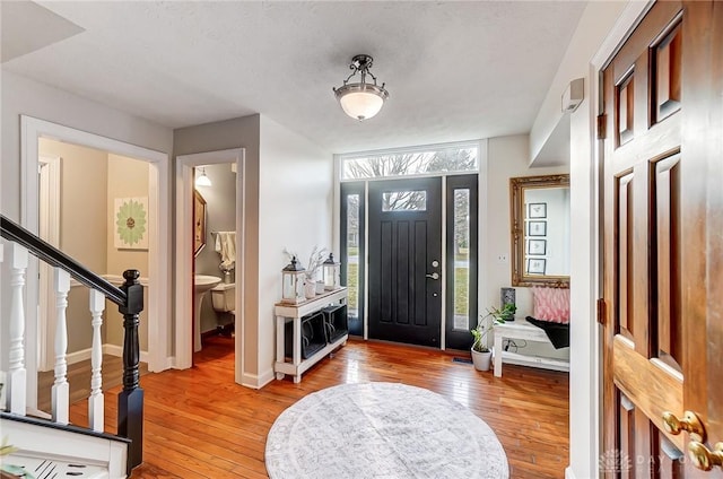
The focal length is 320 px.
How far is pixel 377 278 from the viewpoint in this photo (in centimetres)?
435

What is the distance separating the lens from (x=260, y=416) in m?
2.49

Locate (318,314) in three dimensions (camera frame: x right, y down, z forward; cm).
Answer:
(-49, 84, 359)

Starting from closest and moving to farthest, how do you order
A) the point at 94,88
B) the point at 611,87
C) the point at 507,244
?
the point at 611,87 → the point at 94,88 → the point at 507,244

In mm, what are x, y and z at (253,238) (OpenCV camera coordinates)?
(-1019, -5, 3021)

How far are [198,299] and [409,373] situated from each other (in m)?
2.60

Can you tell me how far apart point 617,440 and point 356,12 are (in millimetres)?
2269

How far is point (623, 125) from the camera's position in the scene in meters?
1.24

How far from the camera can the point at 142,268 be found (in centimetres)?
369

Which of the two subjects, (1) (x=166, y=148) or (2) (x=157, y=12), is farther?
(1) (x=166, y=148)

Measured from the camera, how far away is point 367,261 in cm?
441

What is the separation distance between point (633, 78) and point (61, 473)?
9.65 feet

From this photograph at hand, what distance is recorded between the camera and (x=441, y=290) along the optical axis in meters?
4.02

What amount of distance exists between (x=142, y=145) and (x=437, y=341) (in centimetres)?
393

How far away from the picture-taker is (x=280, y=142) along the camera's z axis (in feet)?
10.9

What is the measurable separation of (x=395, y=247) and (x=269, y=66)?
8.75 feet

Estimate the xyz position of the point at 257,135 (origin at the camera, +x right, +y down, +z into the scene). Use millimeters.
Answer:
(-987, -987, 3020)

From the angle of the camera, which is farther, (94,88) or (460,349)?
(460,349)

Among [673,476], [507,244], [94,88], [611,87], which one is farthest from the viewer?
[507,244]

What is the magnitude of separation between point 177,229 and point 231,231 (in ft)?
4.27

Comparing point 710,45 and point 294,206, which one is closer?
point 710,45

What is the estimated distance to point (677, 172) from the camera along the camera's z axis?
0.90 meters

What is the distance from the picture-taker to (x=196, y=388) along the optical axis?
117 inches
